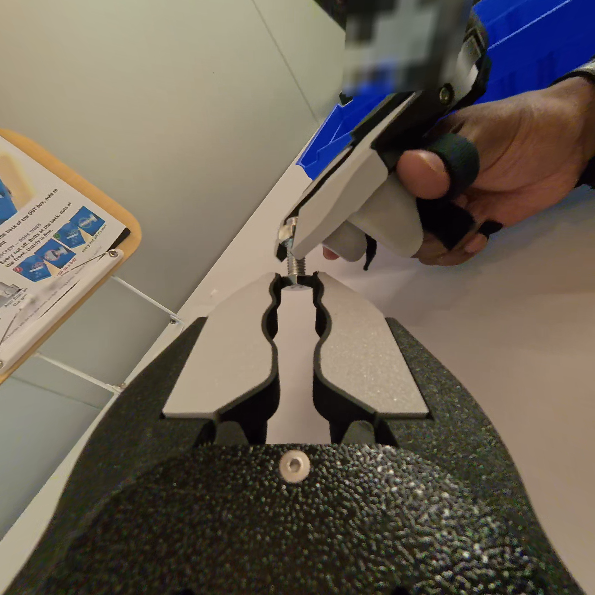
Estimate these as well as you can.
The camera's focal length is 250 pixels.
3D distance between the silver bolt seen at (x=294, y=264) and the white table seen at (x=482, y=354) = 5.2 inches
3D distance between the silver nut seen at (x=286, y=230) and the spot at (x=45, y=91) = 22.9 inches
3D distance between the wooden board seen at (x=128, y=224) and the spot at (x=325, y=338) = 17.8 inches
